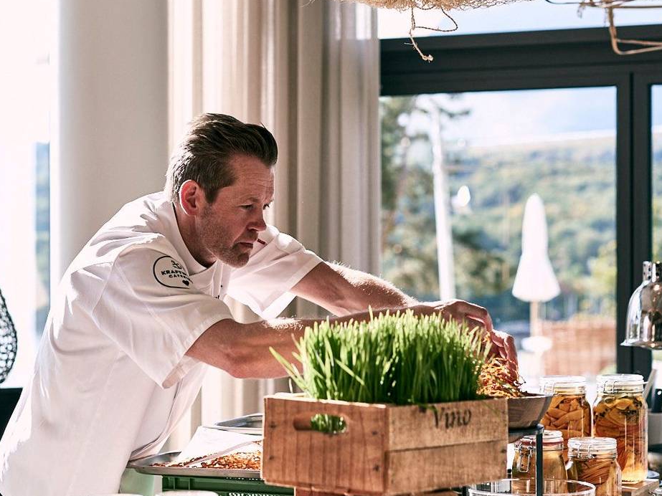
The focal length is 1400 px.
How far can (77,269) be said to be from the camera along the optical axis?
8.14 ft

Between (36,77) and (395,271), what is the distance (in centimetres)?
139

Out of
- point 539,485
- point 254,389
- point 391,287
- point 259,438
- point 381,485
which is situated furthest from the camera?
point 254,389

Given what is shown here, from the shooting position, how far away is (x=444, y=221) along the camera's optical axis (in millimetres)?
4809

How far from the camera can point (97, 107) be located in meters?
4.40

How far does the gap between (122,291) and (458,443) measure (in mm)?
937

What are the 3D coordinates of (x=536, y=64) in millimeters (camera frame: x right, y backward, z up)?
(678, -4658, 607)

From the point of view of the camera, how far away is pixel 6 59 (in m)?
4.60

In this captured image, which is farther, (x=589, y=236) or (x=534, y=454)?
(x=589, y=236)

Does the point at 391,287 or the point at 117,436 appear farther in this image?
the point at 391,287

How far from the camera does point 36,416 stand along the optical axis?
2631 millimetres

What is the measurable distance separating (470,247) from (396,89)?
60cm

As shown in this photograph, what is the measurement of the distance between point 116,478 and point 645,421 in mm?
946

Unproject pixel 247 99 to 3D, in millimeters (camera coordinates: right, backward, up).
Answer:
(-267, -4455, 475)

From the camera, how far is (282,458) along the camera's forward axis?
1601 mm

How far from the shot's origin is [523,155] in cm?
471

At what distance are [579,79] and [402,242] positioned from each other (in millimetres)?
808

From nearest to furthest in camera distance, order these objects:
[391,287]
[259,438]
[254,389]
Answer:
1. [259,438]
2. [391,287]
3. [254,389]

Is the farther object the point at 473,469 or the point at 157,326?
the point at 157,326

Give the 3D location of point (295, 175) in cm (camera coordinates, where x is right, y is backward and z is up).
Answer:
(-11, -455, 24)

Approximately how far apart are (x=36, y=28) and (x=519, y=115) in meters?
1.66

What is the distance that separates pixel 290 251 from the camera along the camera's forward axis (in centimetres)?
316

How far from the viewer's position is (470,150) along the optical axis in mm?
4766
